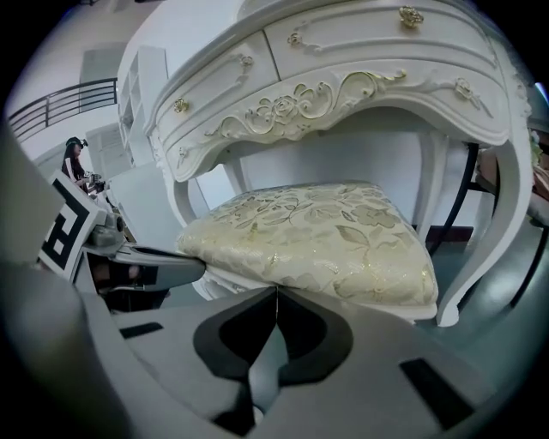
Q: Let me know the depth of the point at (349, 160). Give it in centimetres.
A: 46.8 cm from the camera.
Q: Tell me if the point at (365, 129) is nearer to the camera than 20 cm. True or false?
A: False
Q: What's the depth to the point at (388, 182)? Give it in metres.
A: Roughly 0.430 m from the viewpoint.
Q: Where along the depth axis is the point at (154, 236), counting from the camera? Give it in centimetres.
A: Depth: 80.7 cm.
